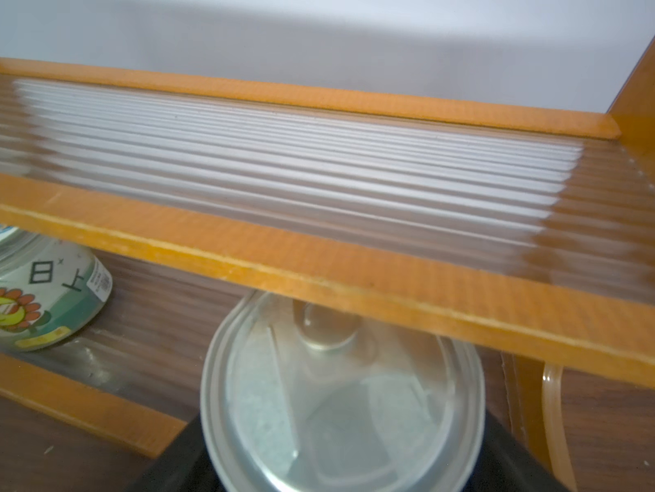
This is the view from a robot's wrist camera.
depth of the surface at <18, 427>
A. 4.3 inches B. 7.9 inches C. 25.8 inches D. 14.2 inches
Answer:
B. 7.9 inches
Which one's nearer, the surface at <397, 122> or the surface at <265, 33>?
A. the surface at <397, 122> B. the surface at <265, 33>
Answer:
A. the surface at <397, 122>
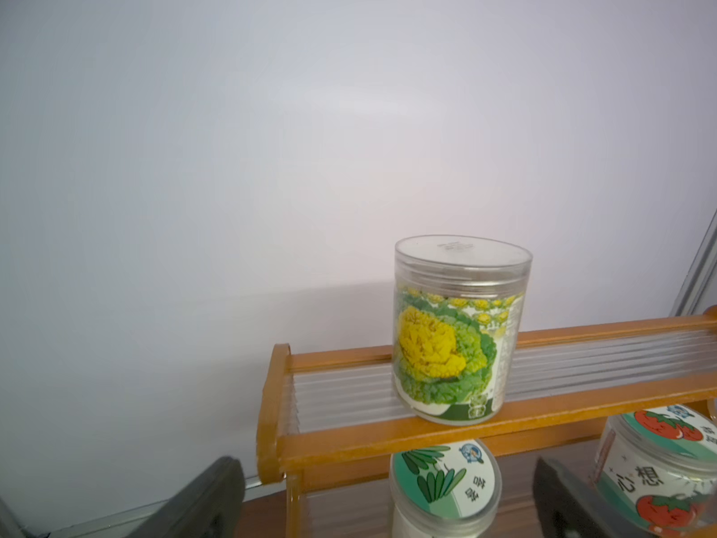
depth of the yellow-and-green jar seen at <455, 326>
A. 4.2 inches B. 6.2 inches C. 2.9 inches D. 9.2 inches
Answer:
B. 6.2 inches
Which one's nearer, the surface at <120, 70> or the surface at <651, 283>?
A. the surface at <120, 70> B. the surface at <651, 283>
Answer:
A. the surface at <120, 70>
